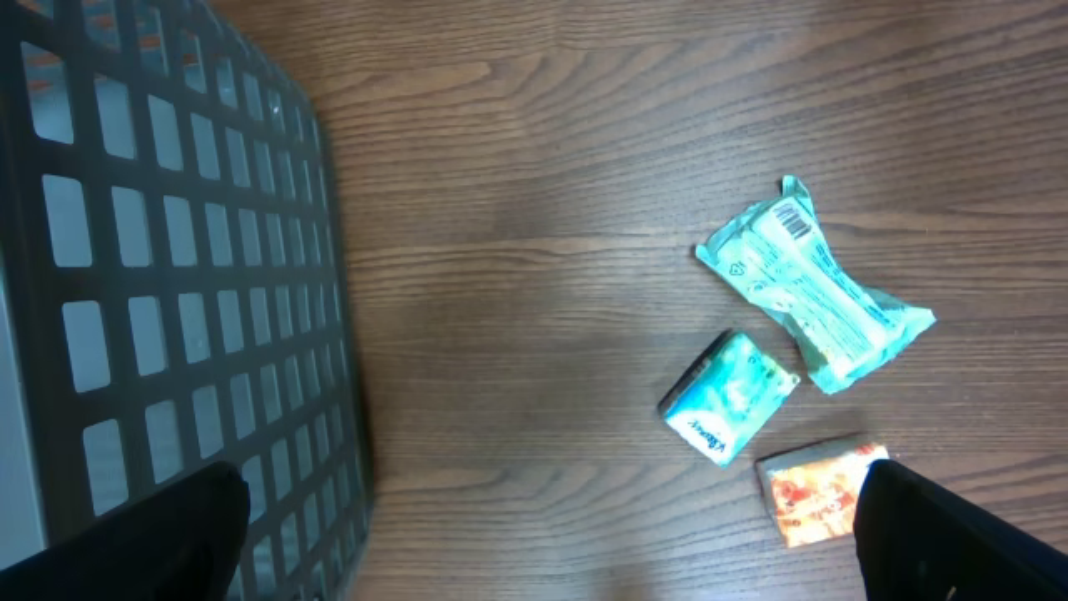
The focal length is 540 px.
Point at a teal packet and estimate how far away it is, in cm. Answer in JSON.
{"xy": [851, 324], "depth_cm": 32.0}
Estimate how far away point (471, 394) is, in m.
0.388
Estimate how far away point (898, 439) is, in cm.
35.7
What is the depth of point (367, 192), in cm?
38.6
